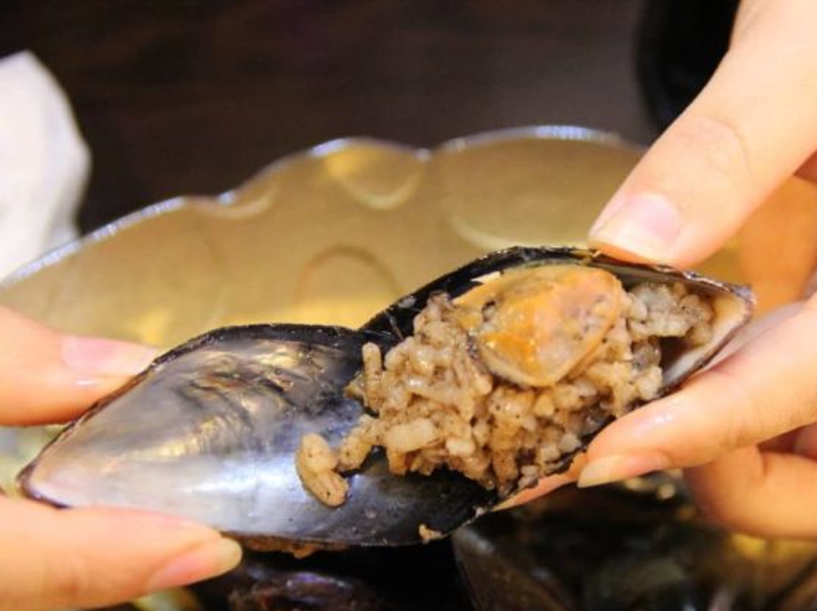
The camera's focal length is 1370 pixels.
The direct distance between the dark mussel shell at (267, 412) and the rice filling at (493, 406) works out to 1.7 inches.
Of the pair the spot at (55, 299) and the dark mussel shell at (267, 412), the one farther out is the spot at (55, 299).
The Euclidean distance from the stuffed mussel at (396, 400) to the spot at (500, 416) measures 0.8 inches.
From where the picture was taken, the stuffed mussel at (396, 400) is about 9.9 inches away.
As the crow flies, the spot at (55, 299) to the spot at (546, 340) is 6.5 inches.
